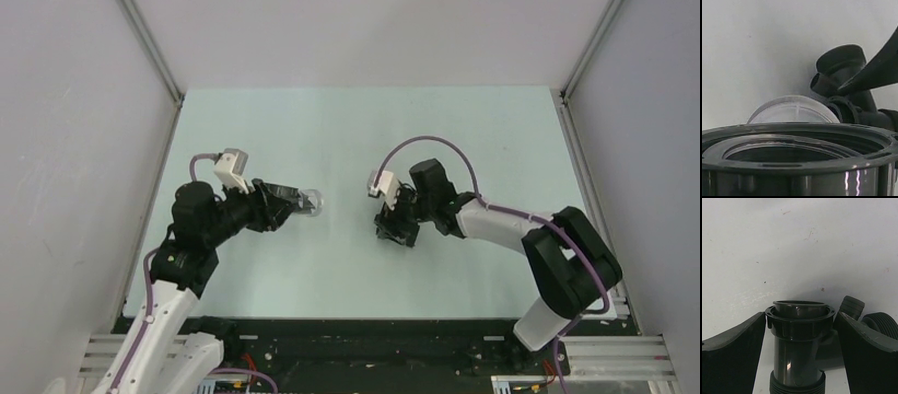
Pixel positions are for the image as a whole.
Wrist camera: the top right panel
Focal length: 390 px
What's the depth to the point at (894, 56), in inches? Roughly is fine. That's 14 inches.
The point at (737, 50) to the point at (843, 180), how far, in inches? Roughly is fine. About 14 inches, straight-line.
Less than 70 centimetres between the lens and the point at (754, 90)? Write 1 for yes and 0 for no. 1
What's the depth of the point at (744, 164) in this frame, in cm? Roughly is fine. It's roughly 10 centimetres from the lens.
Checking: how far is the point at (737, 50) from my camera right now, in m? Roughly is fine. The camera is 0.44 metres from the point at (737, 50).
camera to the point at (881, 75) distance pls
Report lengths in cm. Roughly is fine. It's roughly 38 centimetres from the lens.
